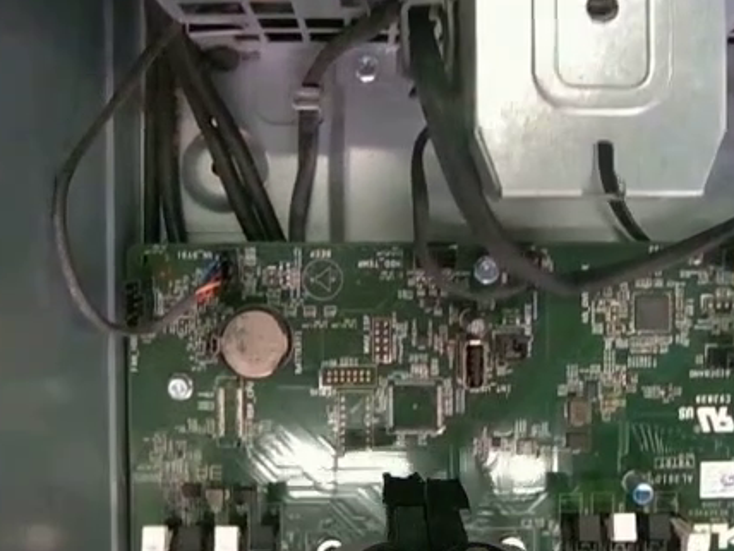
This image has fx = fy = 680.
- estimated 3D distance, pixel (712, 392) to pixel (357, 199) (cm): 12.9
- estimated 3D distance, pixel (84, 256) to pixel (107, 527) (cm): 8.2
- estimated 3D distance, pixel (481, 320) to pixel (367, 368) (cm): 3.8
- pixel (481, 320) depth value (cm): 20.2
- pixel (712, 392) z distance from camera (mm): 212
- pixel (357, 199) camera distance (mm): 224
